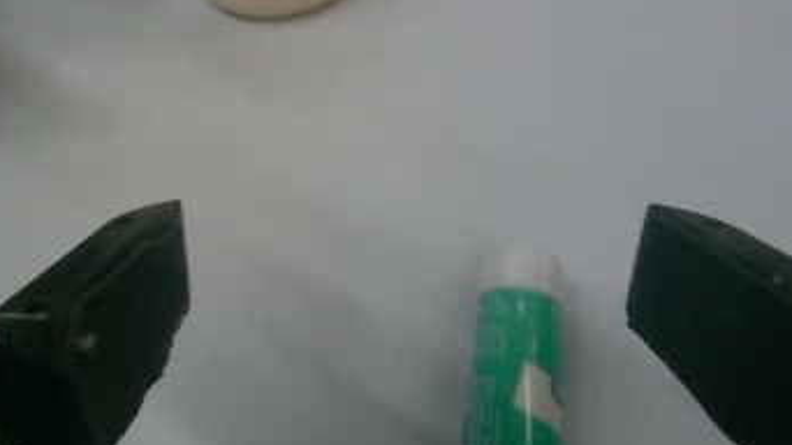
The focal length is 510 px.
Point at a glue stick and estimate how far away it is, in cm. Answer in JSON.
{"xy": [515, 374], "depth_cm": 13.2}
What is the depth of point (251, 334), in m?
0.173
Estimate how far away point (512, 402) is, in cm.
12.8
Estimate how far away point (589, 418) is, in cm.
14.5
